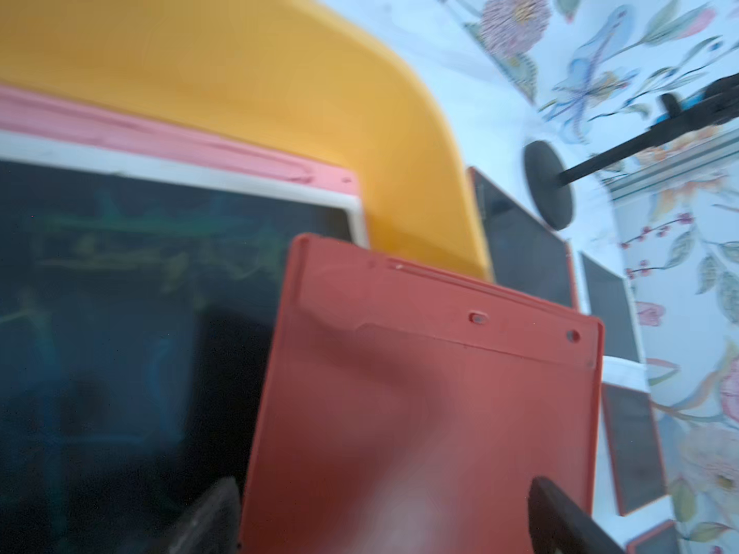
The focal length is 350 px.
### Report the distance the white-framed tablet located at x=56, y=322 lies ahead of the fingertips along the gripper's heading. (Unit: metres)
~0.030 metres.

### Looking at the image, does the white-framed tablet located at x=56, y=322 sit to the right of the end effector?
No.

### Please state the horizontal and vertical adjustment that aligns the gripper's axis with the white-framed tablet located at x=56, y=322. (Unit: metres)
Left 0.102 metres, up 0.035 metres.

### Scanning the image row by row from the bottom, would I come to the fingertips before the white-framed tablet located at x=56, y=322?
Yes.

